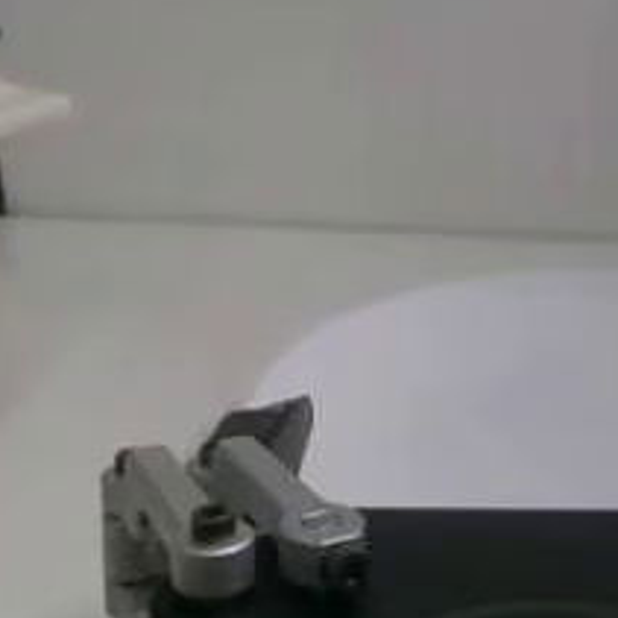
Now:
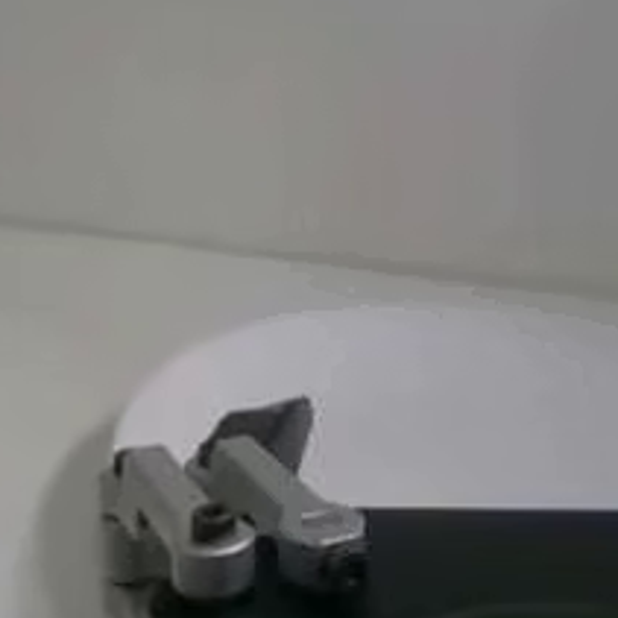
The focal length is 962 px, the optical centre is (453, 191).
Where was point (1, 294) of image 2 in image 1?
[110, 294]
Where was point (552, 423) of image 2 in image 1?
out of view
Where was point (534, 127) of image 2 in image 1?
out of view
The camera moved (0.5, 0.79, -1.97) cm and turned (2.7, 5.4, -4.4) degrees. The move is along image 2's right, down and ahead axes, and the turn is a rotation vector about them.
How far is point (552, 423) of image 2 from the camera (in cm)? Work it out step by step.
In image 1: out of view, so can't triangulate
Depth ≈ 44.3 cm
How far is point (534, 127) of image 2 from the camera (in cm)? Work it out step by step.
In image 1: out of view, so can't triangulate
Depth ≈ 65.8 cm
